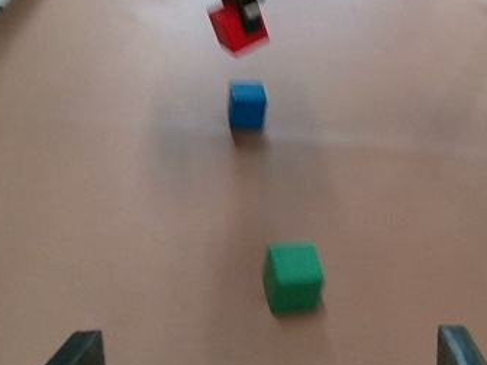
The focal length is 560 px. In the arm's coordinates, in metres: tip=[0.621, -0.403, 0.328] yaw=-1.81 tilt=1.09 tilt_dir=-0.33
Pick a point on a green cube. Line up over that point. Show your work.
Green cube: at (293, 275)
Going straight down, the gripper lands: below the image
Error right in the image ≈ 0.040 m
Error up in the image ≈ 0.278 m
Image right, in the arm's axes = (cos(yaw), sin(yaw)) = (cos(-1.81), sin(-1.81)) = (-0.237, -0.972)
Image up, in the arm's axes = (-sin(yaw), cos(yaw)) = (0.972, -0.237)
Move = error right * image right + error up * image up = 0.040 * (-0.237, -0.972) + 0.278 * (0.972, -0.237) = (0.261, -0.105) m
New position = tip + move = (0.621, -0.403) + (0.261, -0.105) = (0.882, -0.508) m
Distance to move = sqrt(0.261^2 + (-0.105)^2) = 0.281 m
Lined up to begin with (within 0.02 m)? 0.281 >= 0.02, so no
